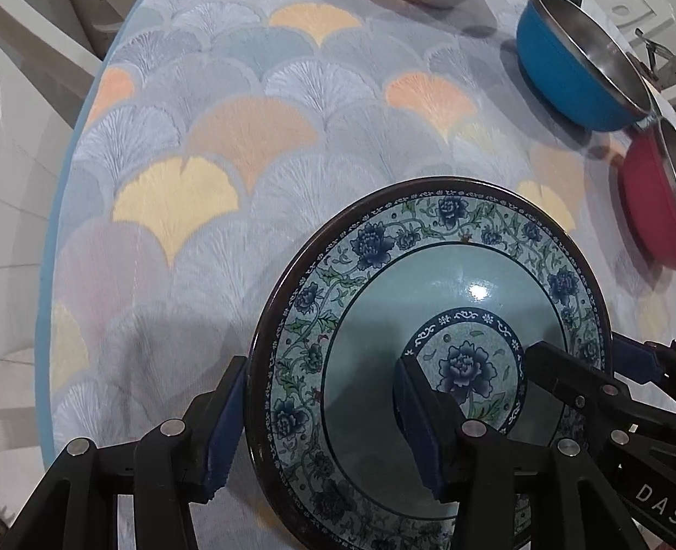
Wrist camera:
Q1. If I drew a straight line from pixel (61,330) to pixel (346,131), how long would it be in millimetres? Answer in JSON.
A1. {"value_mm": 151}

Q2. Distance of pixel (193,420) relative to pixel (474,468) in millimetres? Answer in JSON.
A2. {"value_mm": 72}

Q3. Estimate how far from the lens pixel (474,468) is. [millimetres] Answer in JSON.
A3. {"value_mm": 63}

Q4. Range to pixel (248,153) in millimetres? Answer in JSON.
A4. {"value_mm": 131}

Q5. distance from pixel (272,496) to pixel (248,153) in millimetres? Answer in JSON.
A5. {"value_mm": 131}

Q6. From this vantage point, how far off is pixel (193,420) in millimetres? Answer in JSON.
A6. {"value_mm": 78}

